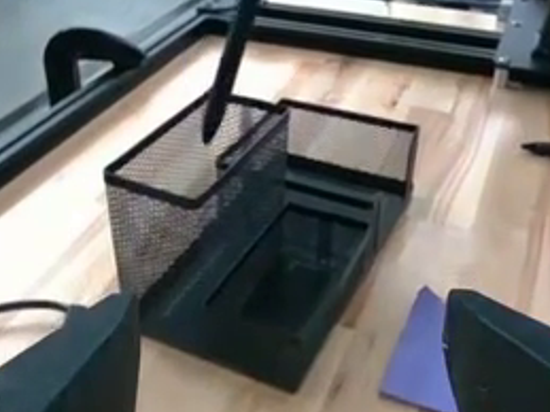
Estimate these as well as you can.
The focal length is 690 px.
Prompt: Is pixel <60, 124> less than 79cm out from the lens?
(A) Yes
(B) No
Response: (A)

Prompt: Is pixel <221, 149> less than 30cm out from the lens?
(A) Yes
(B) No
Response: (B)

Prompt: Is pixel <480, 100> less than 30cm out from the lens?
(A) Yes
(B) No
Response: (B)

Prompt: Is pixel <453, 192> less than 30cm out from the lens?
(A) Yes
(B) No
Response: (B)

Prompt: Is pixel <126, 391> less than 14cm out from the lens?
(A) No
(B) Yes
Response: (B)

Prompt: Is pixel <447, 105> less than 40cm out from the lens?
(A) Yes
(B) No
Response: (B)

